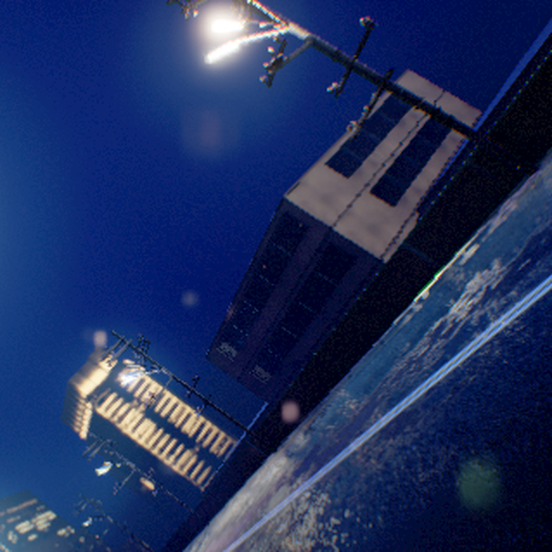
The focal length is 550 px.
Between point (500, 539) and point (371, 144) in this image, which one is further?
point (371, 144)

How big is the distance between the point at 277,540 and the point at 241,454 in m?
17.3

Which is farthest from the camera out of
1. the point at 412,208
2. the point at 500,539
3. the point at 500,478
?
the point at 412,208

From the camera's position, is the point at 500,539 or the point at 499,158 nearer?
the point at 500,539

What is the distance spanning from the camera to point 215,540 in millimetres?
22167

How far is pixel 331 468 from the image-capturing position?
1117 centimetres

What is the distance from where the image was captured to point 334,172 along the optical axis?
36.0 meters

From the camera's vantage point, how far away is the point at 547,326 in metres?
6.39

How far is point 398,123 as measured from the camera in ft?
131

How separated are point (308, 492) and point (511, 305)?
5826 millimetres

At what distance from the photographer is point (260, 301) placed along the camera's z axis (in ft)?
121

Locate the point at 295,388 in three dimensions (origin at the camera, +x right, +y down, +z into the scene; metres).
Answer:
(0.71, 4.71, 22.76)

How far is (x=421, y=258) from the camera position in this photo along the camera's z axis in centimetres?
1708

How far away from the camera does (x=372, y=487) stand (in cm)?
770

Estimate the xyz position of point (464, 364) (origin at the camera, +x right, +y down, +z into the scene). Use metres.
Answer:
(2.54, 1.29, 8.09)

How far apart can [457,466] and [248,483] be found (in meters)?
23.1

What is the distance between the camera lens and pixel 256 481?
2337 cm

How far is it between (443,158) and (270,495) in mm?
28297

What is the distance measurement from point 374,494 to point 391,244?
81.7 feet

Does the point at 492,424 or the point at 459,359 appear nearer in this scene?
the point at 492,424

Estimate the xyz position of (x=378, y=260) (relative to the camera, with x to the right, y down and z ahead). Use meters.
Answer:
(5.02, -0.53, 30.42)

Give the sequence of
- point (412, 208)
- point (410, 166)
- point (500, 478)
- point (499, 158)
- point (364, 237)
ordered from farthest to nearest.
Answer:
point (410, 166) → point (412, 208) → point (364, 237) → point (499, 158) → point (500, 478)

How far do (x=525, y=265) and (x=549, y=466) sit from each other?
5.24 metres
